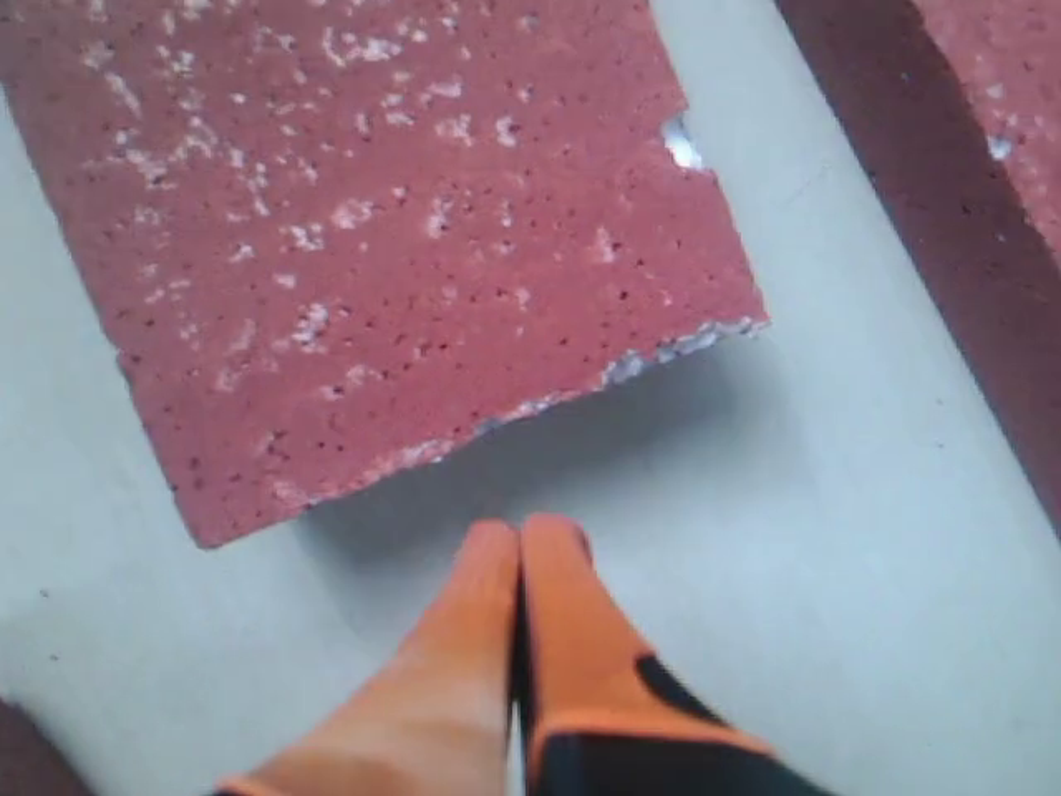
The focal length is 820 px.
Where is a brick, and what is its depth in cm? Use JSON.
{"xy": [383, 232], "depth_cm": 15.4}
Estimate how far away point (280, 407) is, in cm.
15.3
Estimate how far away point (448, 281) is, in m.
0.154
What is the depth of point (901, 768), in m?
0.204
